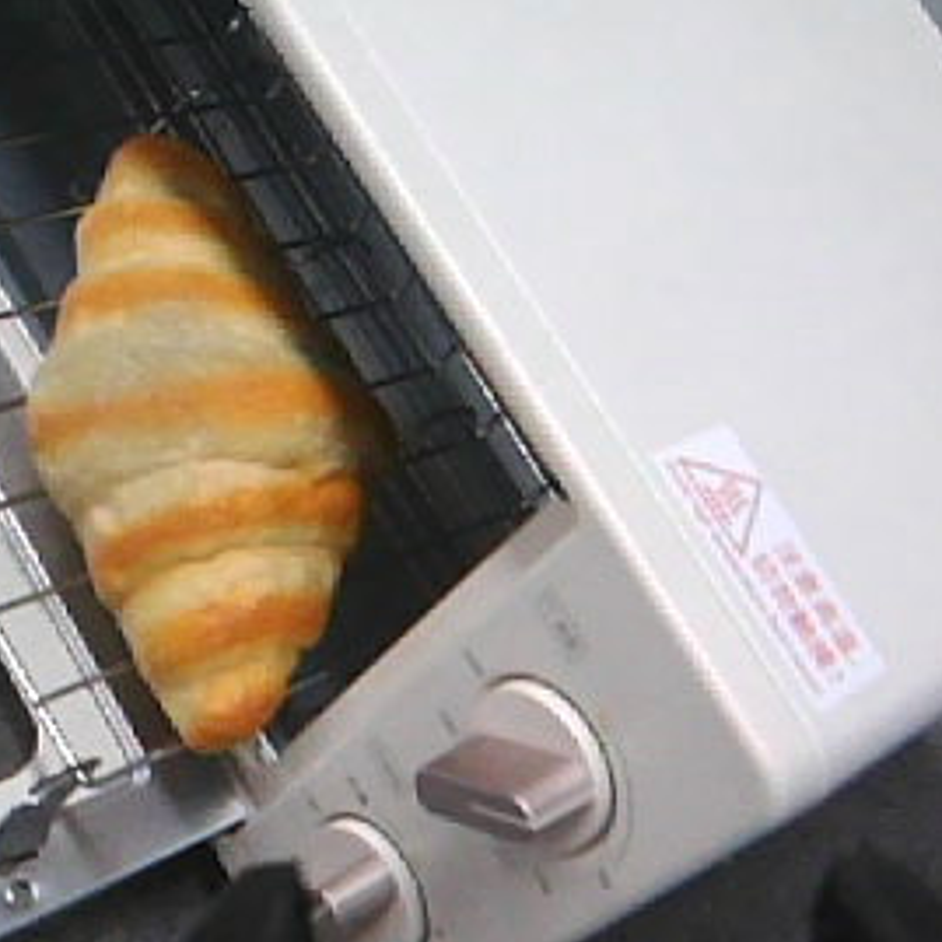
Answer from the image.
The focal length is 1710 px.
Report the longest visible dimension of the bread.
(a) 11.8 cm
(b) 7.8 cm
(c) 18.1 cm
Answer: (a) 11.8 cm
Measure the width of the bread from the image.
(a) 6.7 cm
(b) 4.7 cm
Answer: (a) 6.7 cm
